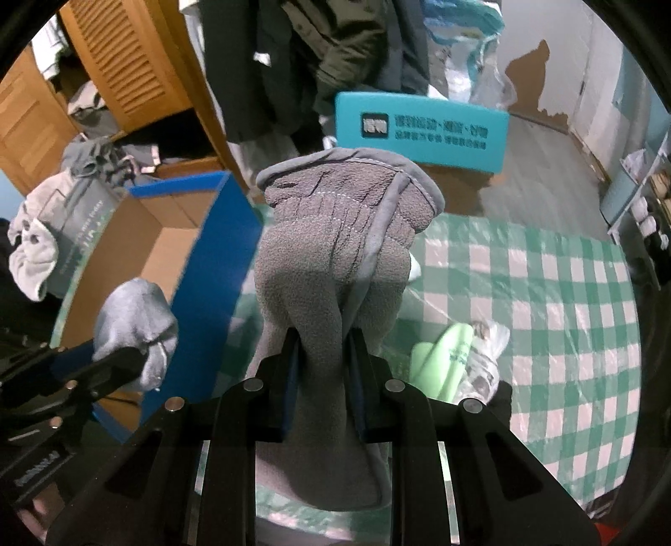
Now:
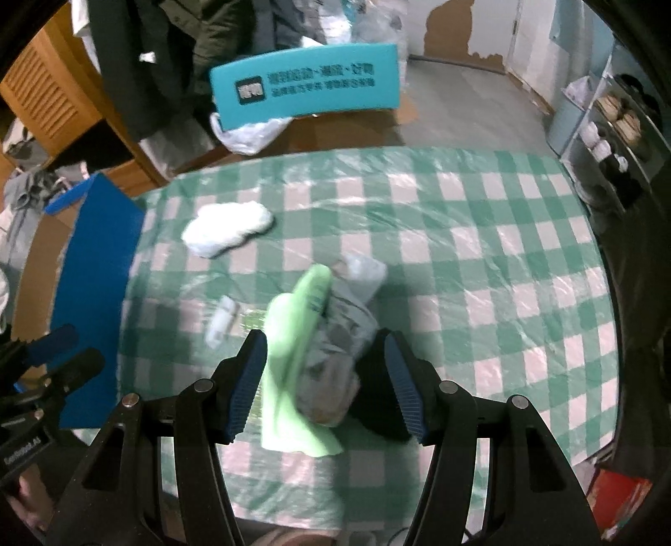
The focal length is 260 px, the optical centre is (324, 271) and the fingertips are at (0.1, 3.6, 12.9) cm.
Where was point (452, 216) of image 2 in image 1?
[548, 293]
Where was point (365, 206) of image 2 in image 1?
[490, 274]
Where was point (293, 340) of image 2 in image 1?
[440, 386]
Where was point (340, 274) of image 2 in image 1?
[483, 335]
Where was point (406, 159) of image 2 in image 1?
[521, 237]
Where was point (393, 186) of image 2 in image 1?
[511, 260]
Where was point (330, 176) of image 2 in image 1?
[464, 240]
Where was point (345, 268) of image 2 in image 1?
[487, 330]
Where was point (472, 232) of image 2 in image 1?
[559, 308]
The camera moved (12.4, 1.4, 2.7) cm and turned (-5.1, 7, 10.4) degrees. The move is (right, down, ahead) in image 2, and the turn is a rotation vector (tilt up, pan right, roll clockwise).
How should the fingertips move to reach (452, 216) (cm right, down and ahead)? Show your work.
Same point in image 1: (548, 293)
Lens distortion: too large to triangulate
Depth ≈ 25.5 cm
Right of the camera ≈ 14.0 cm
Down from the camera ≈ -6.0 cm
Offset = (right, down, depth) − fingertips = (14.0, -6.0, 25.5) − (0.1, 3.6, 12.9) = (13.9, -9.6, 12.6) cm
Between the fingers? no
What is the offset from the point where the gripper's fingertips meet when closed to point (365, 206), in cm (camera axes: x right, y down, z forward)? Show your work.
Same point in image 1: (490, 274)
Lens distortion: too large to triangulate
Depth ≈ 27.2 cm
Right of the camera ≈ 4.4 cm
Down from the camera ≈ -7.1 cm
Offset = (right, down, depth) − fingertips = (4.4, -7.1, 27.2) − (0.1, 3.6, 12.9) = (4.3, -10.7, 14.3) cm
Between the fingers? no
